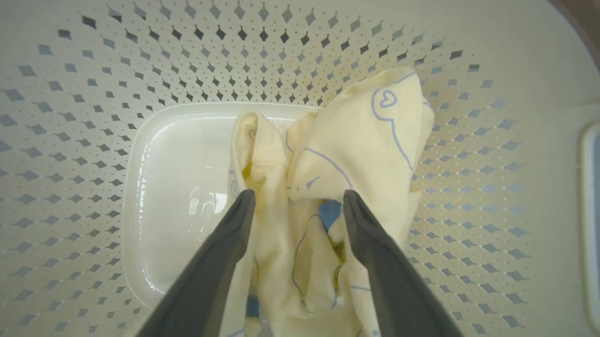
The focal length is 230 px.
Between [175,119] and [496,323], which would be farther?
[175,119]

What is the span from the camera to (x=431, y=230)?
0.511 ft

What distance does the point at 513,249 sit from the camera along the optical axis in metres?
0.11

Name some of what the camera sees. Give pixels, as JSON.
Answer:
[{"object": "clothes", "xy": [365, 140]}]

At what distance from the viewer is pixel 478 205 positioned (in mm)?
130

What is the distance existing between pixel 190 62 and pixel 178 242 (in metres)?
0.14

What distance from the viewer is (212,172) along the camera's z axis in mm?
191

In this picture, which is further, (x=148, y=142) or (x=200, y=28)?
(x=148, y=142)

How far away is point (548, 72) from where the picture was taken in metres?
0.09

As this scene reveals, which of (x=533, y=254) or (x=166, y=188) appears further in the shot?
(x=166, y=188)

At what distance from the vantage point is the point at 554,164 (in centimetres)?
9.7

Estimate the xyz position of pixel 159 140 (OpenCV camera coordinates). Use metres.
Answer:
(-0.115, -0.018, 0.184)

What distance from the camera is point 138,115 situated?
0.559 feet

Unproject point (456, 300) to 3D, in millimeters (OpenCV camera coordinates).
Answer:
(94, 84, 135)

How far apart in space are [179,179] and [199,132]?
0.04 m

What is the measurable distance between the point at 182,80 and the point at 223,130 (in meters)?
0.05

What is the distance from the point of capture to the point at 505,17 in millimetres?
90

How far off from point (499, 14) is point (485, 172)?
0.08 metres
